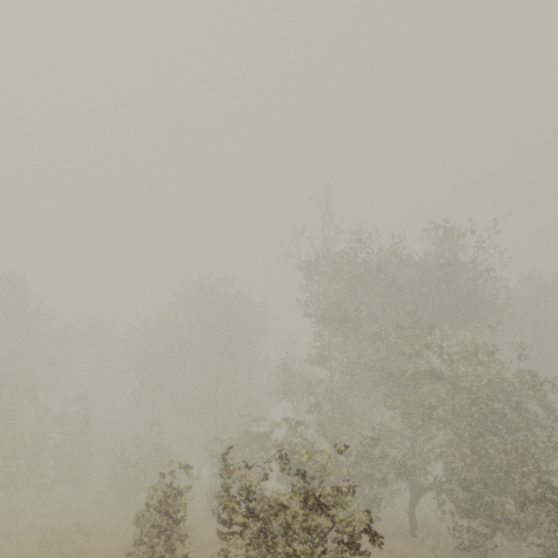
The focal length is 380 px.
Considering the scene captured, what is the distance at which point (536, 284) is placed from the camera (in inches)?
1021

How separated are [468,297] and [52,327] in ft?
113

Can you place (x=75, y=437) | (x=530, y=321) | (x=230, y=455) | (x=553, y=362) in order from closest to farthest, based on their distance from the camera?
(x=230, y=455) < (x=75, y=437) < (x=530, y=321) < (x=553, y=362)

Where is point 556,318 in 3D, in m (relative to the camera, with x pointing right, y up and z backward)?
(18.43, -2.95, -27.18)

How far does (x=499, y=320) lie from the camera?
18.3 metres

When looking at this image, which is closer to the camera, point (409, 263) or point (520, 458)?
point (520, 458)

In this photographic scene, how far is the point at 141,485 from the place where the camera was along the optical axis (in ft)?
67.5

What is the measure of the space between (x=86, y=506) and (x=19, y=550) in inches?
361

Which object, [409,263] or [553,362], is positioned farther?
[553,362]

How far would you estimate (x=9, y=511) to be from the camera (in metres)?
16.1

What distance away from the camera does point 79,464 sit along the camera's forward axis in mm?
21256

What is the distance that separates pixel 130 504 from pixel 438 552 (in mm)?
15554

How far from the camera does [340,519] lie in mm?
6078

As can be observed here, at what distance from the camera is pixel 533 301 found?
26109 millimetres

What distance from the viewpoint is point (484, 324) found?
59.8 feet

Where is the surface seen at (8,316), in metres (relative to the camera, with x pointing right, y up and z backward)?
(-18.01, -2.57, -23.14)

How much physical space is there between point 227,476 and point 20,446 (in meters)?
18.0

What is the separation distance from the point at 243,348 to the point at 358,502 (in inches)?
636

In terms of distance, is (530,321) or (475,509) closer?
(475,509)

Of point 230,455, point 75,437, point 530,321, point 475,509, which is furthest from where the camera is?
point 530,321
